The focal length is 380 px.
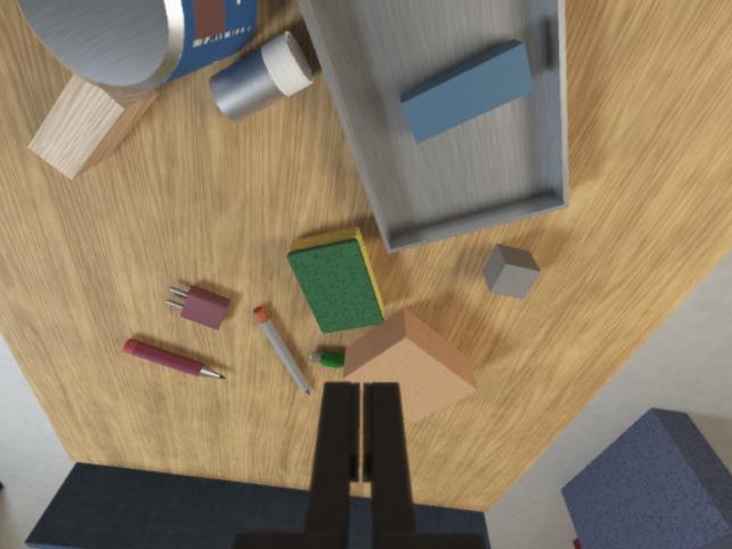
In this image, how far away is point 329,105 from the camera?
0.280 m

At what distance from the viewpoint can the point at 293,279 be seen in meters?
0.378

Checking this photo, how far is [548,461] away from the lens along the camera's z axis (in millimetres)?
2085

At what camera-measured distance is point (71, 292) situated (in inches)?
15.64

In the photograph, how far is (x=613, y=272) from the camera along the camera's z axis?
361mm

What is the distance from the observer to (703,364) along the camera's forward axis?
158.2 cm

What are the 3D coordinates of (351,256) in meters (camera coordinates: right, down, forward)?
(-0.013, -0.016, 0.328)

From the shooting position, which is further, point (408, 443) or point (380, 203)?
point (408, 443)

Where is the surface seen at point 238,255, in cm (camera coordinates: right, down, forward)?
(-12.3, -1.8, 36.3)

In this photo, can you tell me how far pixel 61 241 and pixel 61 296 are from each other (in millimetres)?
77

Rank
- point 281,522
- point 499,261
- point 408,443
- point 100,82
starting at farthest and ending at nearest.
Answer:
point 281,522 > point 408,443 > point 499,261 > point 100,82

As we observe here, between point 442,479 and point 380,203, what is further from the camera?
point 442,479

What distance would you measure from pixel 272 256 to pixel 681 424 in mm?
2139

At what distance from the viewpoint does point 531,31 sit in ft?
0.807

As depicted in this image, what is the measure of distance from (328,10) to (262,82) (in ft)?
0.206

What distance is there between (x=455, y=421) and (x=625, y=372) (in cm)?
150.2

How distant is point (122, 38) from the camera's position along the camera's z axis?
152 mm
